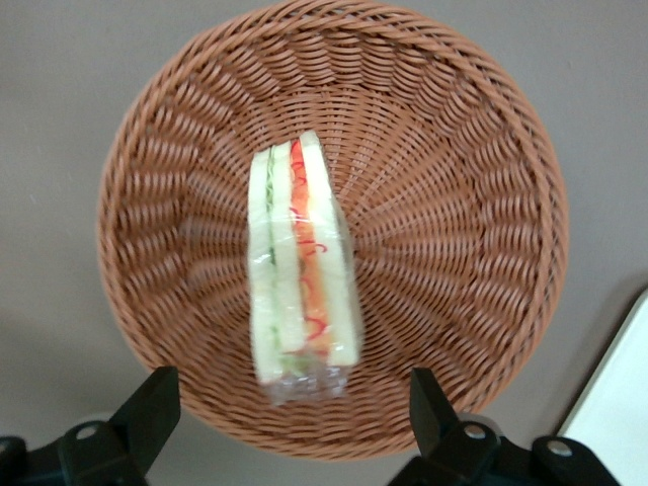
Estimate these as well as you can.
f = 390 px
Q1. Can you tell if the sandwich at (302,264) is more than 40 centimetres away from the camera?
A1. no

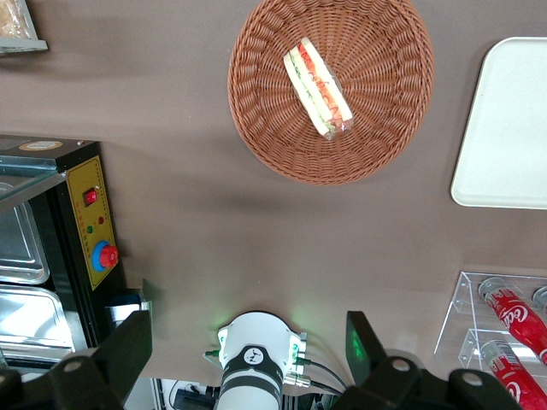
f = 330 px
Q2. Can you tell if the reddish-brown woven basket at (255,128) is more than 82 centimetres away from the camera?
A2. no

